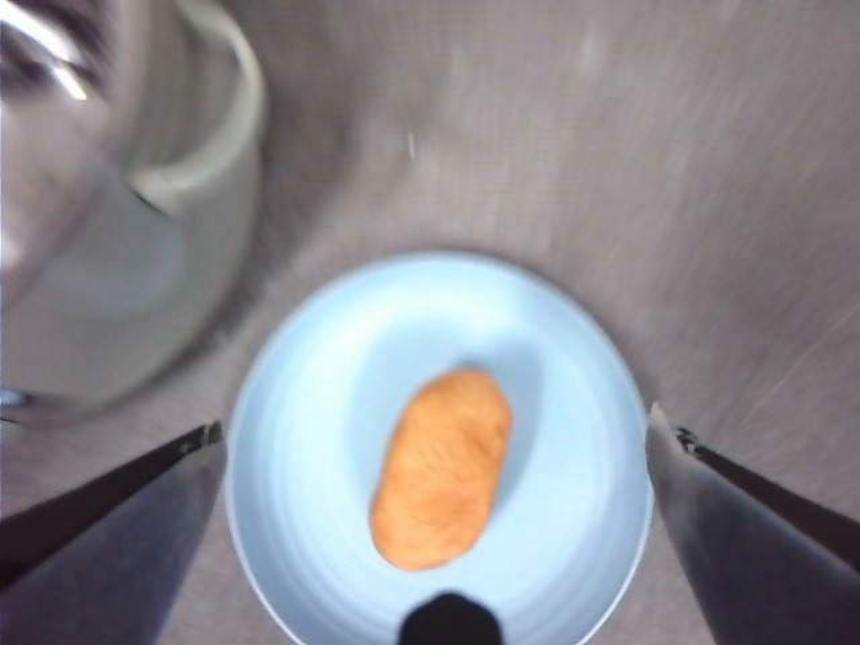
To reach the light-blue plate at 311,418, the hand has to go left.
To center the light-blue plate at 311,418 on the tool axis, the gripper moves 6.5 cm left and 8.5 cm down.
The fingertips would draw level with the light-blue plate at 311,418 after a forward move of 15.3 cm.
